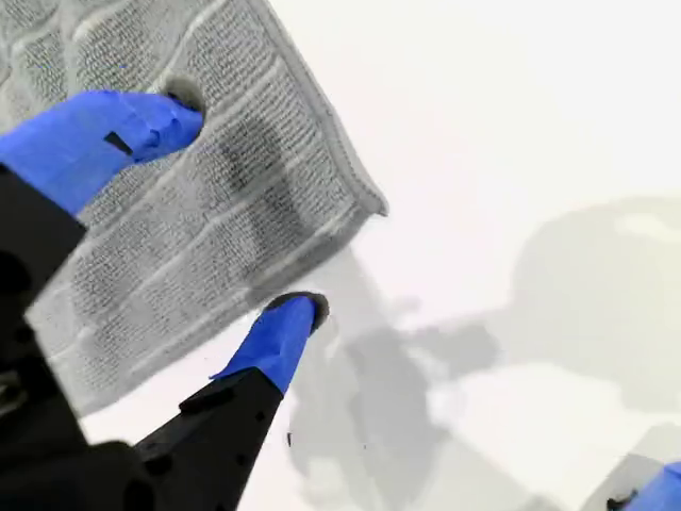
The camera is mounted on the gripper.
towel position in the image	(160, 244)
depth at the point at (346, 234)	15.0 cm
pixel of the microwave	Can't see any microwave
the point at (110, 393) range from camera	19.8 cm
